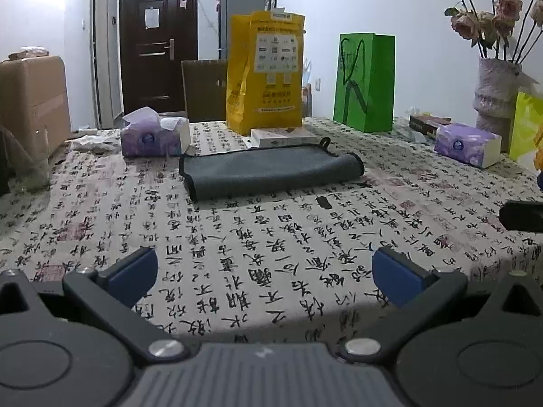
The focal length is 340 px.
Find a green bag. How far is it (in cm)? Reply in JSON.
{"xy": [366, 57], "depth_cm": 83.6}
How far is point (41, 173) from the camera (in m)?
0.515
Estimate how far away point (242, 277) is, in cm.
32.5
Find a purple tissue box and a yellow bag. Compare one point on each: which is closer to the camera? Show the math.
Purple tissue box: at (474, 146), depth ≈ 61.4 cm
Yellow bag: at (266, 44), depth ≈ 76.1 cm
Compare the depths: 61.4 < 76.1
Answer: purple tissue box
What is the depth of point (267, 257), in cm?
35.9
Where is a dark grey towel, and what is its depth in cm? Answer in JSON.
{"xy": [258, 171], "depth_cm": 55.9}
